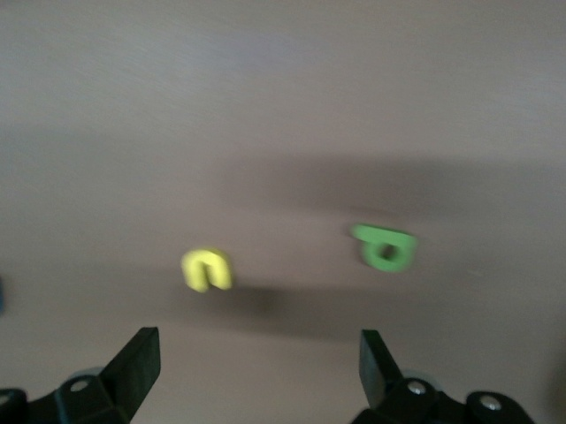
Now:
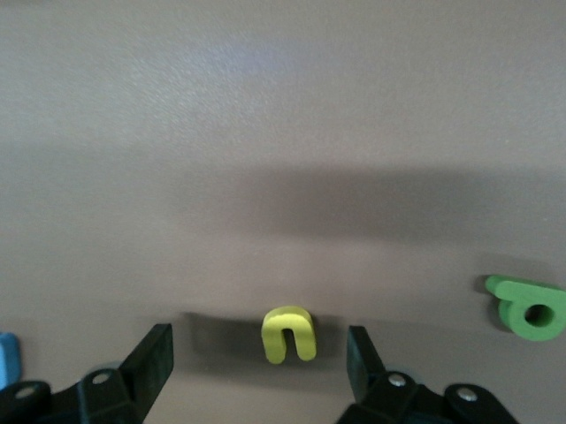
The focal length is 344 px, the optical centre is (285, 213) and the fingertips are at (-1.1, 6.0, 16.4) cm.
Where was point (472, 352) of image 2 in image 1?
[344, 282]
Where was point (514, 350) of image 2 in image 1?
[372, 279]
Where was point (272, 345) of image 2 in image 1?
[195, 276]
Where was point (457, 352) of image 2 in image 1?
[333, 282]
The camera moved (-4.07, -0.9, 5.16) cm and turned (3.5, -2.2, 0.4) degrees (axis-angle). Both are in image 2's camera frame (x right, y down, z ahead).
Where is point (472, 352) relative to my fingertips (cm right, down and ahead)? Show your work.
In image 1: (344, 282)
Lens distortion: small
Corrected for the turn = (344, 282) rotated by (-3.5, 2.2, -0.4) degrees = (359, 304)
Disparity in x = 359 − 472 = -113 px
Pixels from centre = 359 − 285 = 74 px
Depth = (focal length × move right − pixels from centre × move ahead) ÷ disparity = (344 × (-4.07) − 74 × 5.16) ÷ (-113) = (-1400.08 − 381.84) ÷ (-113) = -1781.92 ÷ (-113) = 15.8 cm
Right of the camera ≈ 8.7 cm
Down from the camera ≈ 6.5 cm
From the fingertips = (right, down, depth) − fingertips = (8.7, 6.5, 15.8) − (-1.1, 6.0, 16.4) = (9.8, 0.5, -0.6) cm
Between the fingers? no
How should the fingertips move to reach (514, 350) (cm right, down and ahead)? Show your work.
In image 1: (372, 279)
Lens distortion: small
Corrected for the turn = (372, 279) rotated by (-3.5, 2.2, -0.4) degrees = (388, 301)
Disparity in x = 388 − 514 = -126 px
Pixels from centre = 388 − 285 = 103 px
Depth = (focal length × move right − pixels from centre × move ahead) ÷ disparity = (344 × (-4.07) − 103 × 5.16) ÷ (-126) = (-1400.08 − 531.48) ÷ (-126) = -1931.56 ÷ (-126) = 15.3 cm
Right of the camera ≈ 10.3 cm
Down from the camera ≈ 6.2 cm
From the fingertips = (right, down, depth) − fingertips = (10.3, 6.2, 15.3) − (-1.1, 6.0, 16.4) = (11.4, 0.2, -1.1) cm
Between the fingers? no
